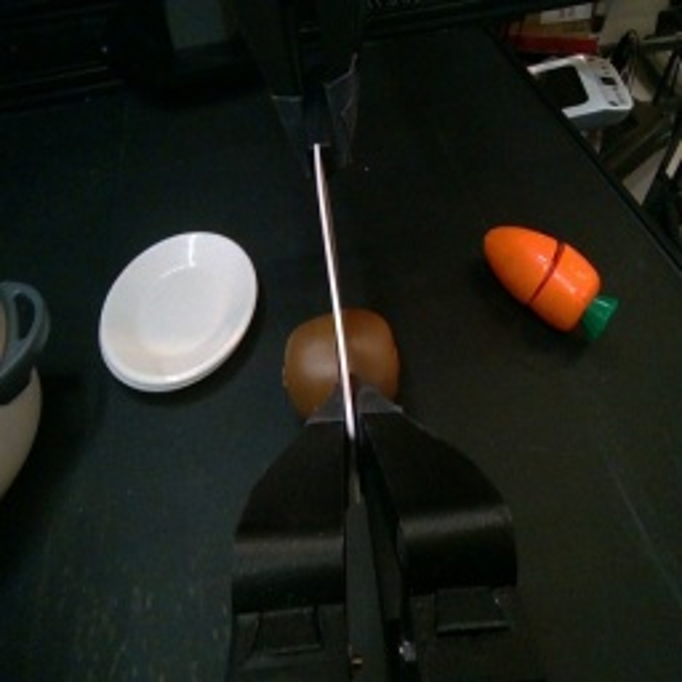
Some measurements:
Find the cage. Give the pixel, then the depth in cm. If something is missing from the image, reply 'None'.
None

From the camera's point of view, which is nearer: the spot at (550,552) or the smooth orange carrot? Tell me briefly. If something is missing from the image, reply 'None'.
The spot at (550,552) is closest.

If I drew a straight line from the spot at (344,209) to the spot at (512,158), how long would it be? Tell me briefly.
Around 14.6 cm, point to point.

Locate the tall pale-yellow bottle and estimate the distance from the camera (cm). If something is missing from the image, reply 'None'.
None

